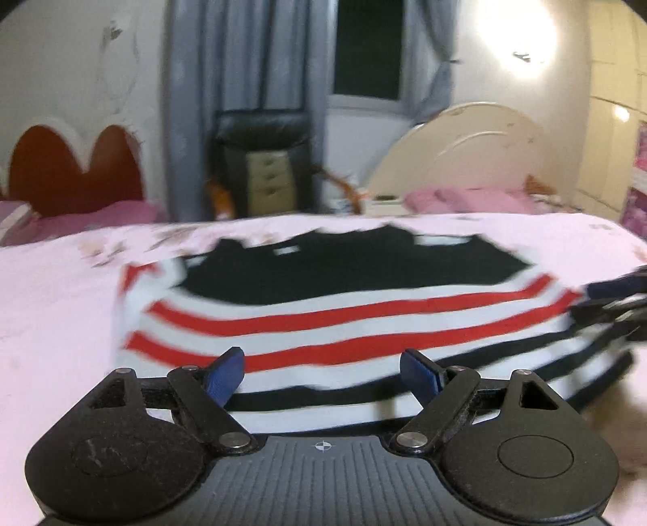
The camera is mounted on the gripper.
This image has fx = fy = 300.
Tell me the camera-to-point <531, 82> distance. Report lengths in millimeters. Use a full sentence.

From the viewpoint of this photo, point <531, 82> is 1429 mm away.

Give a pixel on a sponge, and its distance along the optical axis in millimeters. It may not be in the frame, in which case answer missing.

missing

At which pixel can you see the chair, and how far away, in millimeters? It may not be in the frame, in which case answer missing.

<263, 162>, 1182 mm

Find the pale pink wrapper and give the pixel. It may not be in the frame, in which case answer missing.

missing

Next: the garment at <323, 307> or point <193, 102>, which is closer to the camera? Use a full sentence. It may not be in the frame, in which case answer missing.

Between the garment at <323, 307> and point <193, 102>, the one closer to the camera is the garment at <323, 307>.

